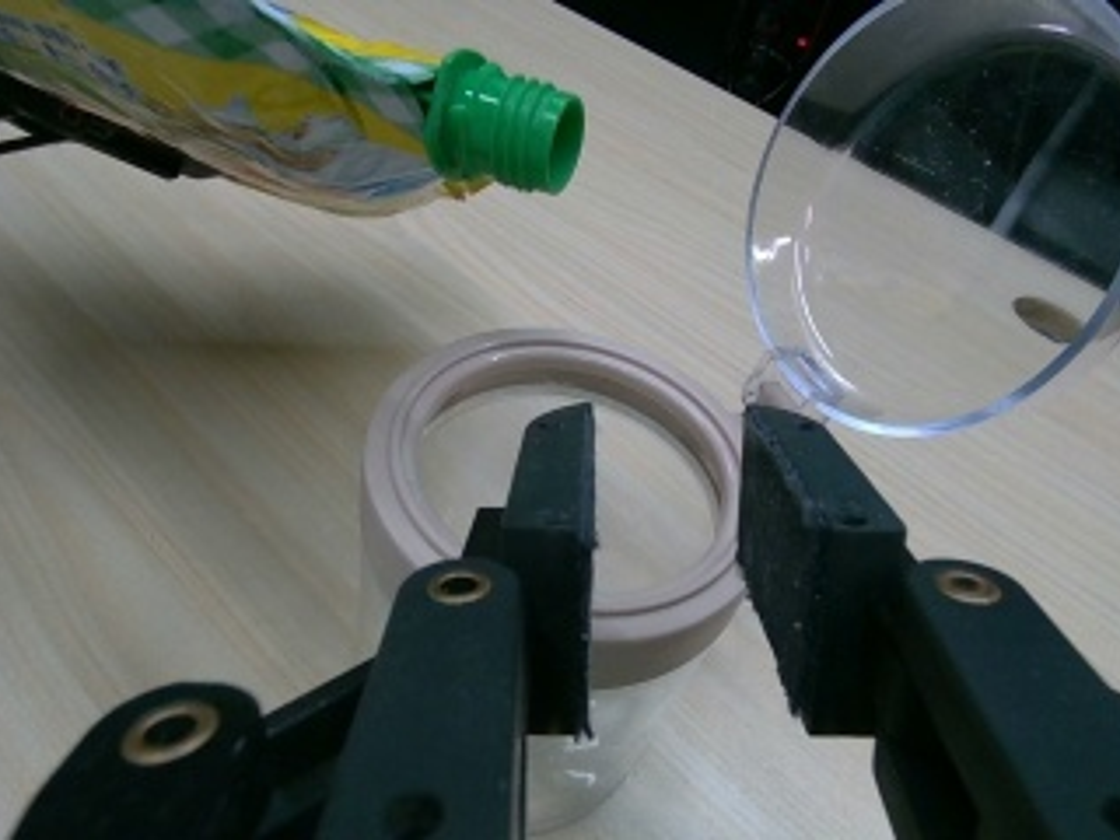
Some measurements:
check: width of the green screw cap located at (505, 124) < 3 cm? (Y/N)
Y
